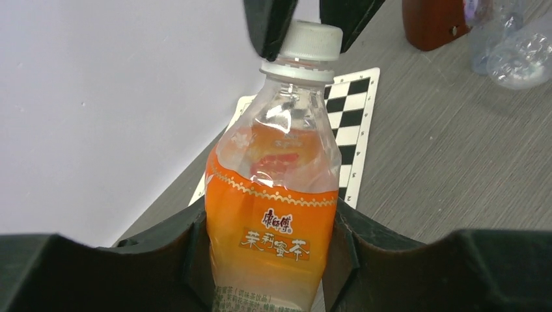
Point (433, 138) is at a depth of 36.5 cm.
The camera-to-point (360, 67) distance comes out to 52.9 cm.
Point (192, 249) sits 8.2 cm from the camera.
